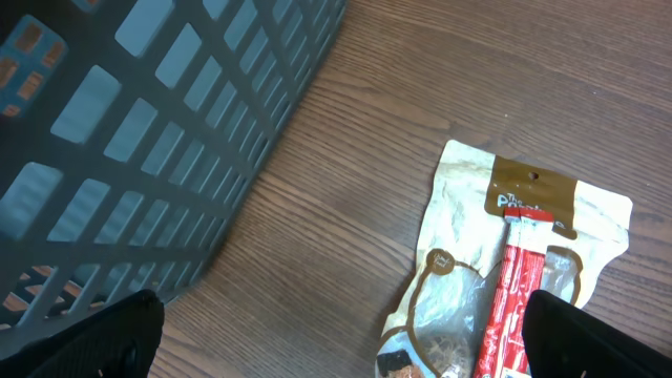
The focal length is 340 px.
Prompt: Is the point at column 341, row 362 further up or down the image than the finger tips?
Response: Down

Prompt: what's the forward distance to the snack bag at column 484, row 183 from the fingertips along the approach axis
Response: 7.7 in

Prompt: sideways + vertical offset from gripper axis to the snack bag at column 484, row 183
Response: Right: 5.0 in; down: 2.0 in

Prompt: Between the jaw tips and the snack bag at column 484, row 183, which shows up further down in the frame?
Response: The jaw tips

